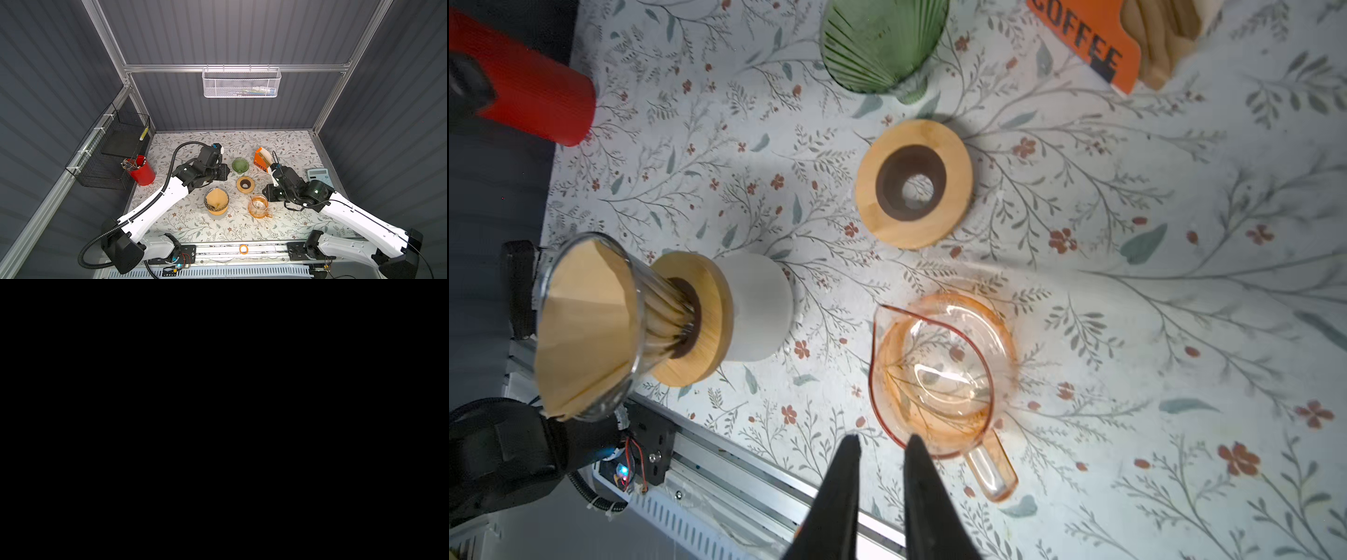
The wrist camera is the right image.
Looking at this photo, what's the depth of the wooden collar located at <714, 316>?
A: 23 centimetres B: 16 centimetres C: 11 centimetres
A
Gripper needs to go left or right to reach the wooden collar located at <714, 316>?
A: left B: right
A
